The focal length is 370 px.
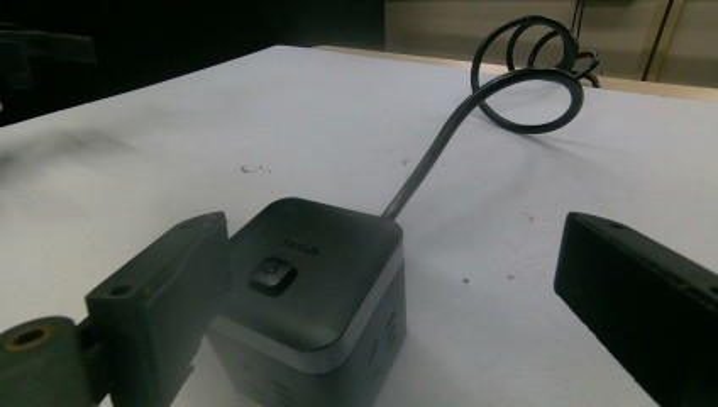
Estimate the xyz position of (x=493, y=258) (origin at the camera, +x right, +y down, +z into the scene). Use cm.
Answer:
(7.1, 2.9, 19.4)

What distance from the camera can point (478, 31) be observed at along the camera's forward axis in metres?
1.495

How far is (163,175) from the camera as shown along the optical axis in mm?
307

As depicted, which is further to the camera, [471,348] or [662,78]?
[662,78]

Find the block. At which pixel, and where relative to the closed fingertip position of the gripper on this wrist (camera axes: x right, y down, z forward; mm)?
(312, 289), offset (-23, 20, -1)

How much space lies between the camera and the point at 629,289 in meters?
0.071

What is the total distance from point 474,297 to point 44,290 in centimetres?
23.8

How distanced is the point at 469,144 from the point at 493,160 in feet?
0.097

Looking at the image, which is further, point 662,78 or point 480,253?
point 662,78

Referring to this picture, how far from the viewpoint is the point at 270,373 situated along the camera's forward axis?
116mm

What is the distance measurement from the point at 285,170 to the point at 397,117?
12.6 cm

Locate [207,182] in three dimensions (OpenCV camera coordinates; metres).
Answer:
(-0.119, -0.016, 0.291)

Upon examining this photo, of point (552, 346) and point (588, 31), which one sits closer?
point (552, 346)

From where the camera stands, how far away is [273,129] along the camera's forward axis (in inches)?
14.24

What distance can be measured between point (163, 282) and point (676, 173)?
0.976 feet

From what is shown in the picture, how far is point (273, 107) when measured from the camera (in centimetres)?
41.3

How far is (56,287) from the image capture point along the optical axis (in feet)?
0.689

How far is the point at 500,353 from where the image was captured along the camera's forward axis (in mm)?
151
